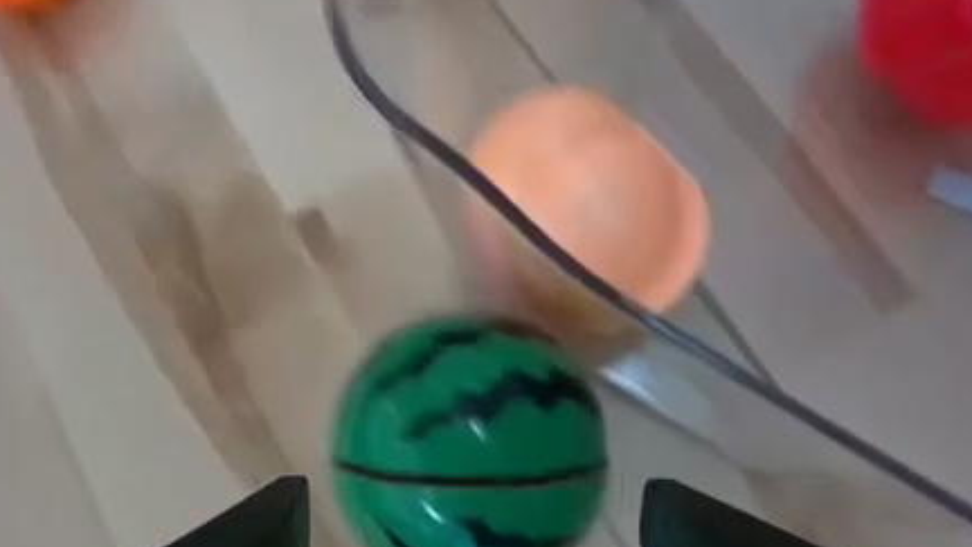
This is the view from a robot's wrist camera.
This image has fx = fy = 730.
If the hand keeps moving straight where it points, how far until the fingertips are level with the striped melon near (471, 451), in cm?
3

